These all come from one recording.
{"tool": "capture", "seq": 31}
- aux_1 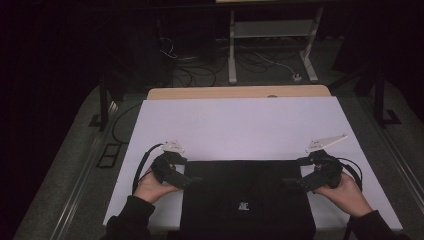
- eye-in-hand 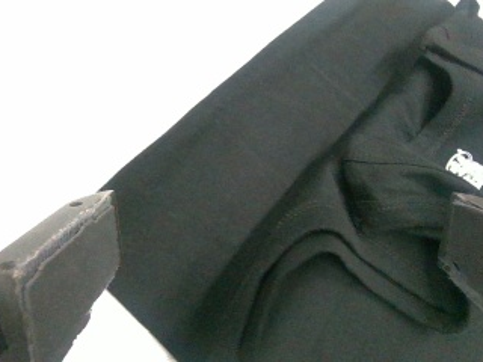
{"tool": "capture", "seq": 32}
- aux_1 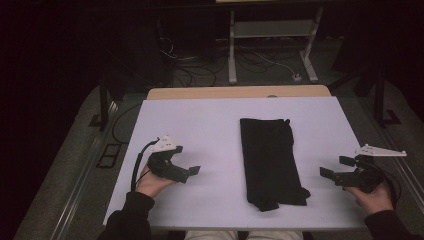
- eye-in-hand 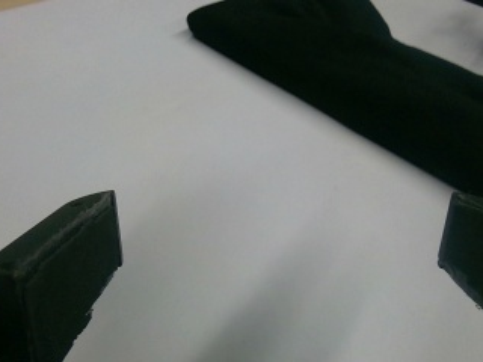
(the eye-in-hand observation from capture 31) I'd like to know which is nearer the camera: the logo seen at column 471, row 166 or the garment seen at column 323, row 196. The garment
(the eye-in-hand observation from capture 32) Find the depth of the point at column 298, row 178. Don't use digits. Twenty-two centimetres
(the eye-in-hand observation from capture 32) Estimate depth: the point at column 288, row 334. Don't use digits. Fifteen centimetres
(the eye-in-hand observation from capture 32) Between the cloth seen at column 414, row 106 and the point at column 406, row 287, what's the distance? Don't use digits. Thirteen centimetres
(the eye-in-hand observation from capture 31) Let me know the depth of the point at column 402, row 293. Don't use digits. Sixteen centimetres
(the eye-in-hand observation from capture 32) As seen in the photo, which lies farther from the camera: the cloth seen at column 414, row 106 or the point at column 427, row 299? The cloth seen at column 414, row 106
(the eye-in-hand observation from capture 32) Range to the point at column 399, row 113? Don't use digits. Twenty-four centimetres
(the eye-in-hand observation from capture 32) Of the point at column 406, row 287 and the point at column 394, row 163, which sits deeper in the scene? The point at column 394, row 163
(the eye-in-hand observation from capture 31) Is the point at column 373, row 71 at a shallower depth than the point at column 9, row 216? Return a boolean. False
